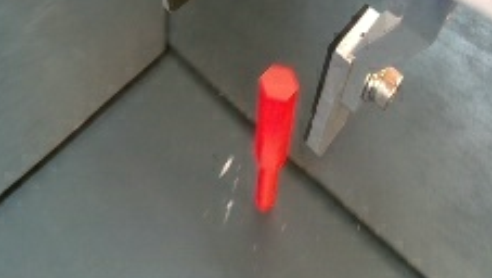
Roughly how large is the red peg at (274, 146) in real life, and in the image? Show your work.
True size: about 10.1 cm
Edges: (272, 207), (279, 66)
Apparent size = sqrt((279 - 272)^2 + (207 - 66)^2) = 141 px
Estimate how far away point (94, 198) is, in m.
0.277
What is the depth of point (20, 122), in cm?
28.0
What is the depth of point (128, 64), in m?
0.333
